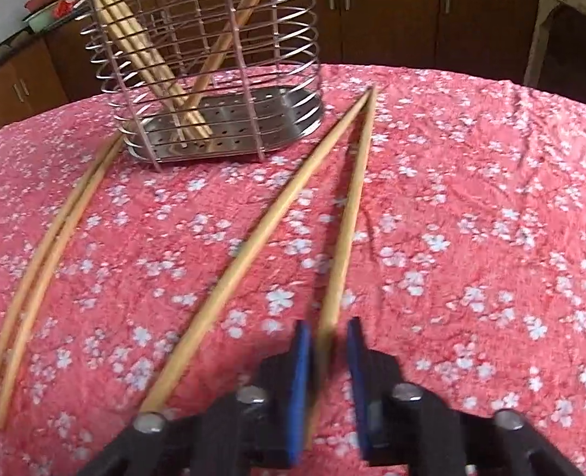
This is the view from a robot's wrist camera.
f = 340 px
depth from camera for pixel x=350, y=104 -> 9.4 inches.
Estimate the camera's range to pixel x=549, y=178. -> 6.7 inches.
What's the camera-distance offset of the worktop at x=546, y=248 beyond pixel x=581, y=297? -> 0.9 inches.
Does pixel x=323, y=131 appear deeper in the image than pixel x=435, y=84? -> No.
I want to know how far pixel x=350, y=104 is from the worktop at x=546, y=248. -> 6.8 inches.
How far off is pixel x=145, y=38 from whoever took this picture? -> 6.8 inches.
